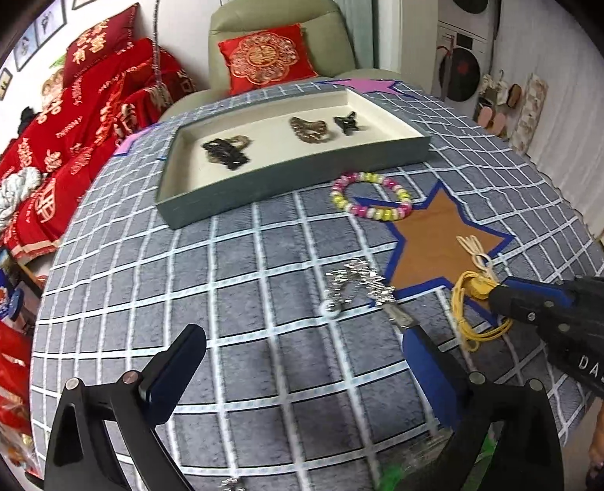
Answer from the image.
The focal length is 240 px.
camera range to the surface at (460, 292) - 13.8 cm
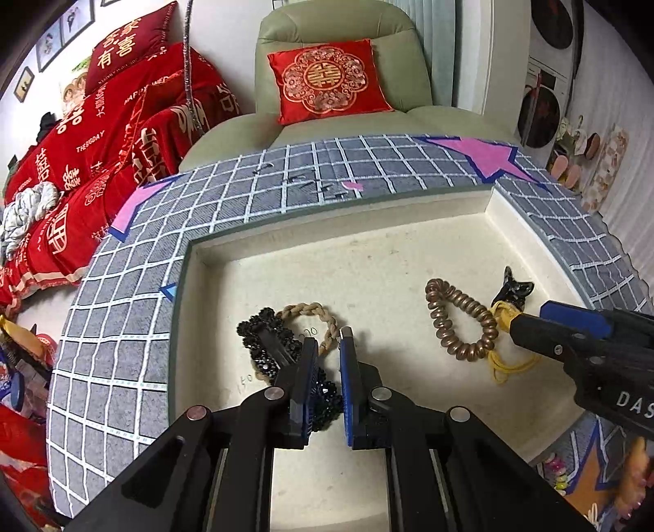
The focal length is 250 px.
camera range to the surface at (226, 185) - 29.8 cm
